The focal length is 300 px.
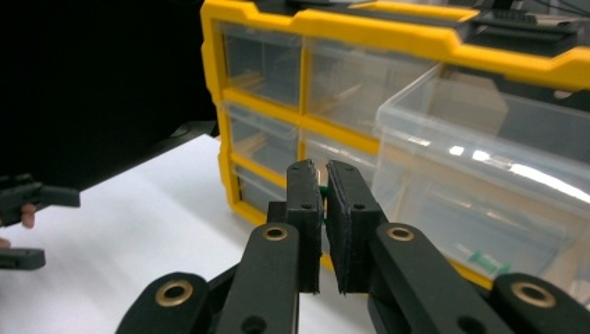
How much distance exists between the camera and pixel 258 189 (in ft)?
1.460

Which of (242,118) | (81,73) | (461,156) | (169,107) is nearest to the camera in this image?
(461,156)

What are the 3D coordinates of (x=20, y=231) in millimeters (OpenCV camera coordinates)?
(-423, 100, 464)

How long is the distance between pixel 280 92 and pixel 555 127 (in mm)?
237

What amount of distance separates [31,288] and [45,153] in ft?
3.317

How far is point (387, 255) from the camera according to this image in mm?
64

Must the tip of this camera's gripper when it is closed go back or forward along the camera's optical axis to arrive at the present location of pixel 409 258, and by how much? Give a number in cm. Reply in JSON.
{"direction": "back", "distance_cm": 5.1}

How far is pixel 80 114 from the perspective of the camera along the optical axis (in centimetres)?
121.5

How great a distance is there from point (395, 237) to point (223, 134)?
37.7cm

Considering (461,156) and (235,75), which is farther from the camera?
(235,75)

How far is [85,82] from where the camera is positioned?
1.194 meters

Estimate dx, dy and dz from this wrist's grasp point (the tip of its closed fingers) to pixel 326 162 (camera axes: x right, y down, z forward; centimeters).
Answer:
(2.6, -1.2, 21.7)

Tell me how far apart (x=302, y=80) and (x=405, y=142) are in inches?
6.85

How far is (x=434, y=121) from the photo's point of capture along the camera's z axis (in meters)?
0.139

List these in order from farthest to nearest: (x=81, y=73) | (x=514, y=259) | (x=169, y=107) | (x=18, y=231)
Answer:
(x=169, y=107) > (x=81, y=73) > (x=18, y=231) > (x=514, y=259)

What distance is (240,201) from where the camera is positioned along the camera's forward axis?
49.0cm

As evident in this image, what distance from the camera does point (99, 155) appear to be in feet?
4.374

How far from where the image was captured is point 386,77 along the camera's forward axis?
0.804ft

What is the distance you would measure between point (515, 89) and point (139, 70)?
4.913 ft

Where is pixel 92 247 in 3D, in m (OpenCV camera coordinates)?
(-0.297, 0.118, 0.442)

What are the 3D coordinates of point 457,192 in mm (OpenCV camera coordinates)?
(86, 14, 158)

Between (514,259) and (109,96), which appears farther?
(109,96)

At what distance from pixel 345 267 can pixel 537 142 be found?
171mm

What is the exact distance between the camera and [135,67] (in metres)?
1.347

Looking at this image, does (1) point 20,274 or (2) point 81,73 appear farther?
(2) point 81,73

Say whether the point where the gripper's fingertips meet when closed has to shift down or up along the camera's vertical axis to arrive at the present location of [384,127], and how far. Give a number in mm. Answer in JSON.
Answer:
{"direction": "up", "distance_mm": 27}

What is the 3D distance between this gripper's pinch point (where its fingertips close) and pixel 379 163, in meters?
0.078
